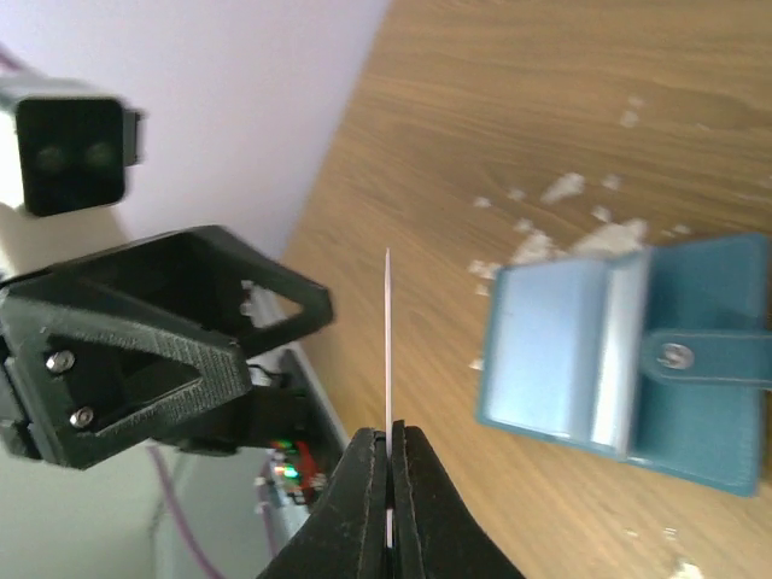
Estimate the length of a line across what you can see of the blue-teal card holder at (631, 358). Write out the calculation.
Actual size: about 10.2 cm
Opposite edges: (616, 458), (644, 249)
Apparent size = sqrt((644 - 616)^2 + (458 - 249)^2) = 211 px
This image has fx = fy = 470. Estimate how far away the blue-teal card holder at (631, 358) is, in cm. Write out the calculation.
Distance = focal length * actual size / apparent size = 470 * 10.2 / 211 = 22.7 cm
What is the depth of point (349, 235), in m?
0.528
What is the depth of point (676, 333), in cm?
18.0
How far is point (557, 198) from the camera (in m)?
0.301
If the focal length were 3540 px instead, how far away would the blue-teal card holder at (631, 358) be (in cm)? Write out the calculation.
Distance = focal length * actual size / apparent size = 3540 * 10.2 / 211 = 171.1 cm
